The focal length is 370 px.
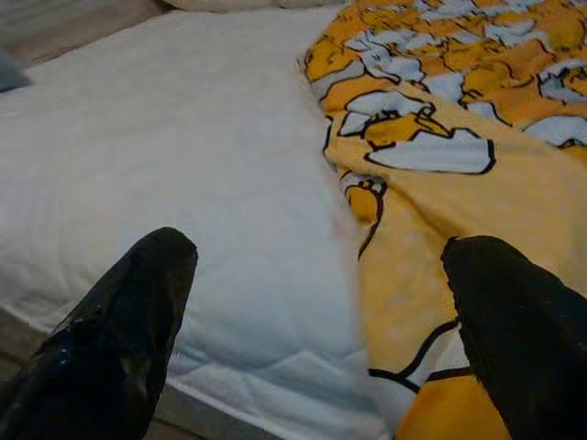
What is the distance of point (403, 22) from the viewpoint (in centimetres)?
93.5

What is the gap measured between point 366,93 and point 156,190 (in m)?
0.324

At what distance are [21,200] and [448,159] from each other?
54.9cm

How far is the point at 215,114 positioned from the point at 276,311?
0.416 m

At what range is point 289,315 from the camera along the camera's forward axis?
0.339 meters

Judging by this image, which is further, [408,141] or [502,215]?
[408,141]

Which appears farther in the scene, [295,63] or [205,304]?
[295,63]

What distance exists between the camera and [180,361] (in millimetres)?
369

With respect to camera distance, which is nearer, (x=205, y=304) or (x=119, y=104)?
(x=205, y=304)

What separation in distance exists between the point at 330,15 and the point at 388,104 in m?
0.720

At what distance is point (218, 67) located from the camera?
0.833 m

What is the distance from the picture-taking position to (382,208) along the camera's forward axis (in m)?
0.340

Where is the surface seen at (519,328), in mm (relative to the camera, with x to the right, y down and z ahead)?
(43, 21, 70)

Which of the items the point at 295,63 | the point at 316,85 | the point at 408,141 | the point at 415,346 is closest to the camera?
the point at 415,346

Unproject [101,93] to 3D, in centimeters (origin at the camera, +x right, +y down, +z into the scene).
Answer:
(-40.2, -25.8, 77.6)

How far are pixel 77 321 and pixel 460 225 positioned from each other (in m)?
0.291

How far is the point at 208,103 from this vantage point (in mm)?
684

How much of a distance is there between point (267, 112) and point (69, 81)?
540 mm

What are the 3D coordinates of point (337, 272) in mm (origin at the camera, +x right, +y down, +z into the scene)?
(42, 52, 349)

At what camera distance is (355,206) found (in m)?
0.374

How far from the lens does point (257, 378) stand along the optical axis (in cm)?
34.4

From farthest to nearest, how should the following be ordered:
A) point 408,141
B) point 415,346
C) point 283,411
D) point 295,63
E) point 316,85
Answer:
1. point 295,63
2. point 316,85
3. point 408,141
4. point 283,411
5. point 415,346

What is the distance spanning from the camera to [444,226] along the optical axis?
0.309 metres
